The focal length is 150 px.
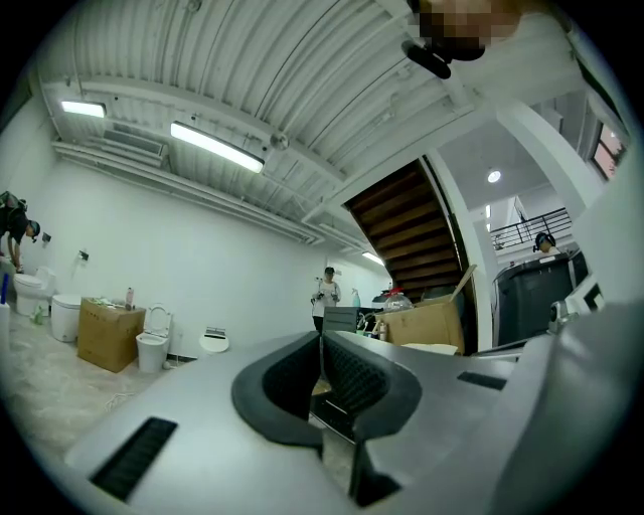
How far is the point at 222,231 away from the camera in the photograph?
232.3 cm

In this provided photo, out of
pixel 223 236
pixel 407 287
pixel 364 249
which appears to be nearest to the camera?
pixel 223 236

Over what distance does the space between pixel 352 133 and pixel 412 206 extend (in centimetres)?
130.2

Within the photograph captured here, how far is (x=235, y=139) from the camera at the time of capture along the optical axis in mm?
1469

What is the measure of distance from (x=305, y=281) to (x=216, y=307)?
174.3 centimetres

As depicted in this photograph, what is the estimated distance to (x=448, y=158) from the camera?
3.808ft

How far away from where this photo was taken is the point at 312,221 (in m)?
2.92

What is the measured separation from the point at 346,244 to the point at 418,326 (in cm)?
299.3

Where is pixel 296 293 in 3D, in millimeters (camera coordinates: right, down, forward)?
(-485, 717, 2965)

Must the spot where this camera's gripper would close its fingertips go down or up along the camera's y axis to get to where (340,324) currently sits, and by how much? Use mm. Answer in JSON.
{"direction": "down", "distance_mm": 658}

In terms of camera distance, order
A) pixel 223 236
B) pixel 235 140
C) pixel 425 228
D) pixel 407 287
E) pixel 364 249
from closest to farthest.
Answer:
pixel 235 140, pixel 425 228, pixel 223 236, pixel 407 287, pixel 364 249

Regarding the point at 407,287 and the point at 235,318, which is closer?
the point at 235,318

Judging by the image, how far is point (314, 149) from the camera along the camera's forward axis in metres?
1.69

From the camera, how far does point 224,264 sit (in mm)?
2250

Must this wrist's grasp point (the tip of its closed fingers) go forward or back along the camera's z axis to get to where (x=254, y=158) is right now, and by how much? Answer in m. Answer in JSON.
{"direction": "forward", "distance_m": 1.339}

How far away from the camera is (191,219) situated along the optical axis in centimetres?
200.8

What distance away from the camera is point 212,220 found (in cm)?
224.2

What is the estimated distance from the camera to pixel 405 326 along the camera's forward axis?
884 millimetres

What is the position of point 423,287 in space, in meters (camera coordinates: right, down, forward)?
(2.010, 0.586, 2.625)

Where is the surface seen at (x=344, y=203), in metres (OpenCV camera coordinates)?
(0.392, -0.882, 2.389)

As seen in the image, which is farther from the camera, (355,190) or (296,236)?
(296,236)

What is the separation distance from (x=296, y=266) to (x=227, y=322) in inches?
64.84

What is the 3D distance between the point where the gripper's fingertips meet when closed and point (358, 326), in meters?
1.42

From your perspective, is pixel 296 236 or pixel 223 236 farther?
pixel 296 236

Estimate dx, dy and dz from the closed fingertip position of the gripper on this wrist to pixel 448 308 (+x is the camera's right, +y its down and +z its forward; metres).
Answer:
(0.748, 0.249, 0.609)

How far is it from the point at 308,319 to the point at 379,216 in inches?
93.35

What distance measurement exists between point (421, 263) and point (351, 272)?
2.07 m
